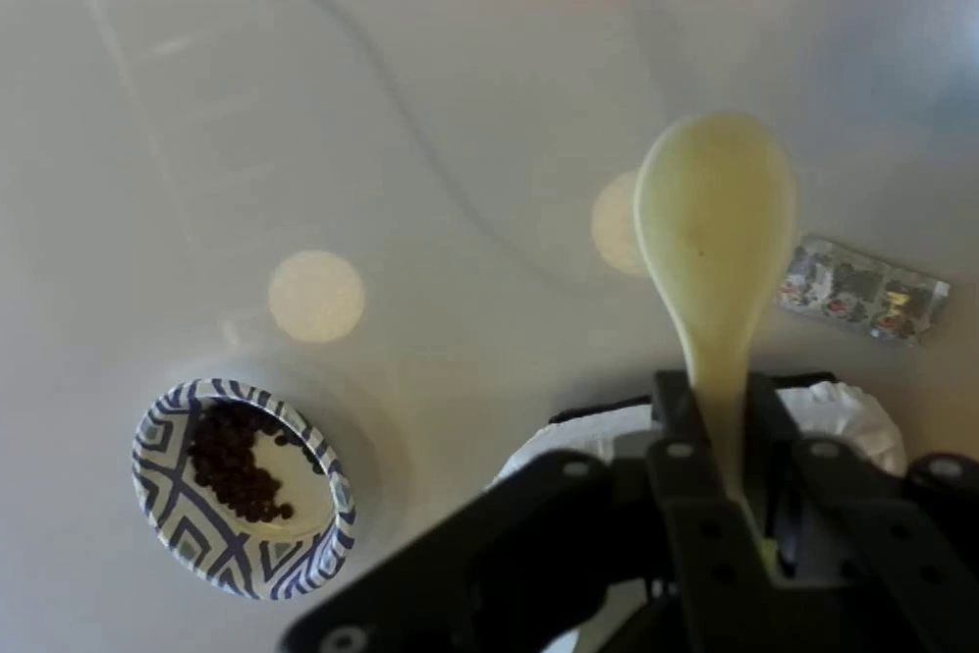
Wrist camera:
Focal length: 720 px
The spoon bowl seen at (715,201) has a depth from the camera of 159 millimetres.
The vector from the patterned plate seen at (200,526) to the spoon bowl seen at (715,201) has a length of 444 millimetres.
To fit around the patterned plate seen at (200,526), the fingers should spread 150 millimetres.
